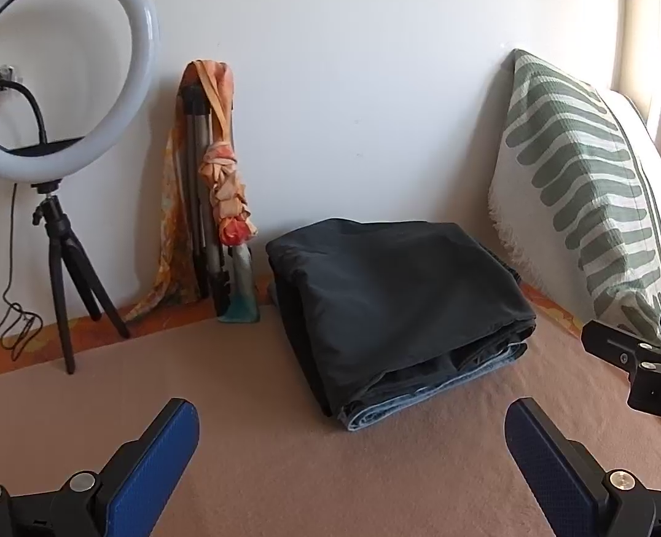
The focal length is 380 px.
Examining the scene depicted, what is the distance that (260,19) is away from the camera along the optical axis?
0.41m

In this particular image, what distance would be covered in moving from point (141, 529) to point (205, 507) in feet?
0.83

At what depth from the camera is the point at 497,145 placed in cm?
69.9

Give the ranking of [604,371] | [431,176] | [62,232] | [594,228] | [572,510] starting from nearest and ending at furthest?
[572,510]
[62,232]
[604,371]
[594,228]
[431,176]

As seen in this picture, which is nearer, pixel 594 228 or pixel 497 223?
pixel 594 228

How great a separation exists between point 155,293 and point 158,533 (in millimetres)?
332

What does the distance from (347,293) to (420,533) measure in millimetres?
251

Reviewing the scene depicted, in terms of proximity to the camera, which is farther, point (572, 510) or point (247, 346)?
point (247, 346)

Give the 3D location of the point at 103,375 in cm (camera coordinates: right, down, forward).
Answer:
(-27.5, 12.3, 38.3)

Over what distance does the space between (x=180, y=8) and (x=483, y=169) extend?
622mm

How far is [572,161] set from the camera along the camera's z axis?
55.5 centimetres

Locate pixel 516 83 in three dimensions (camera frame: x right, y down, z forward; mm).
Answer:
(346, -358, 596)

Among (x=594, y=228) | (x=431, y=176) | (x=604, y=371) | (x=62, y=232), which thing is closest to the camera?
(x=62, y=232)

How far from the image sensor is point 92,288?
40.2cm

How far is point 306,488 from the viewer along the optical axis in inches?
11.29

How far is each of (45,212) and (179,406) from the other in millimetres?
382

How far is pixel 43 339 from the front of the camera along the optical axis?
430 mm

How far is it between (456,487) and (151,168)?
505mm

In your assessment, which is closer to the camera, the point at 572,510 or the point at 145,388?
the point at 572,510

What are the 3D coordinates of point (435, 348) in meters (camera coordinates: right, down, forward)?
(0.097, 0.073, 0.334)

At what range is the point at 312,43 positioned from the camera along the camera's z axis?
18.17 inches

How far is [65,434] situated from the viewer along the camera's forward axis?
0.30 metres

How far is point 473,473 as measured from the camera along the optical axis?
0.30 m
